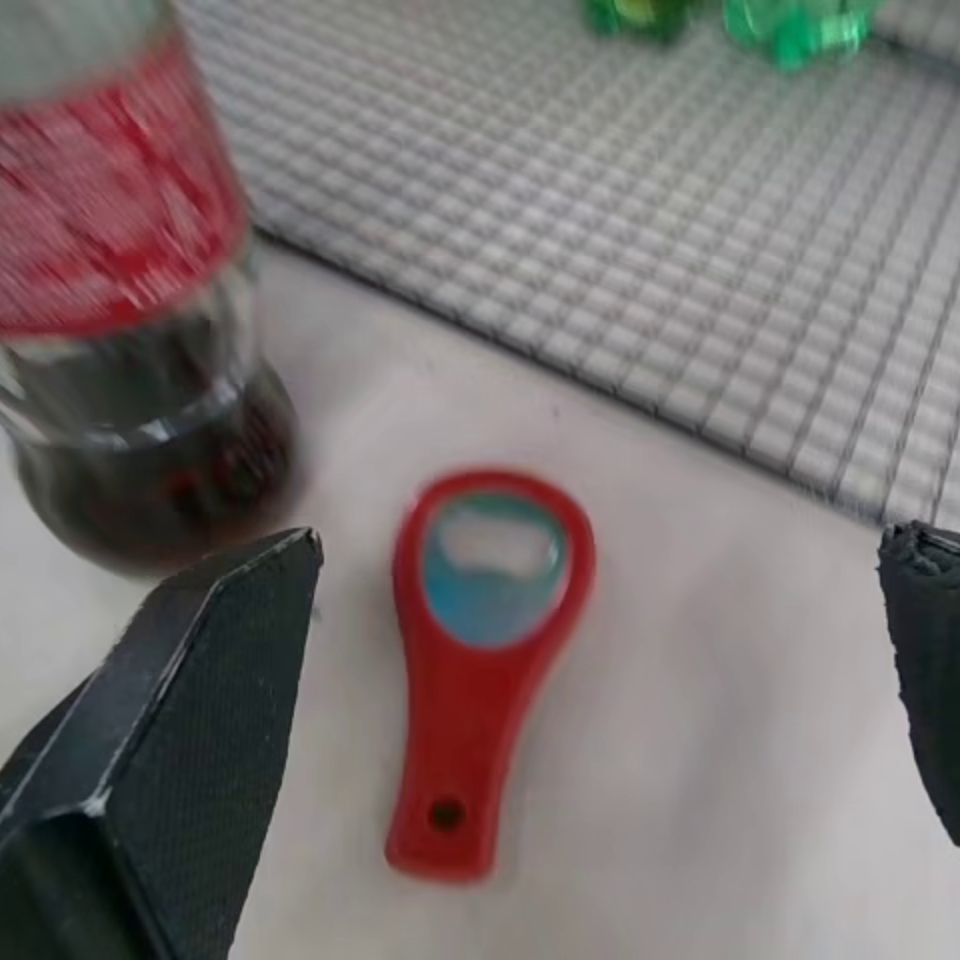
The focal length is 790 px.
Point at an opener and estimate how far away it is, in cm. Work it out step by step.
Pixel: (473, 663)
Edge pixels: (487, 873), (496, 468)
Span in the image = sqrt((496 - 487)**2 + (873 - 468)**2) = 405 px
Actual span ~ 8.8 cm
Distance from the camera = focal length * actual span / span in the image = 790 * 8.8 / 405 = 17.2 cm
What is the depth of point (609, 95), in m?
0.312
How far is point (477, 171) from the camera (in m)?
0.271
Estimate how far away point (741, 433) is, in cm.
21.3
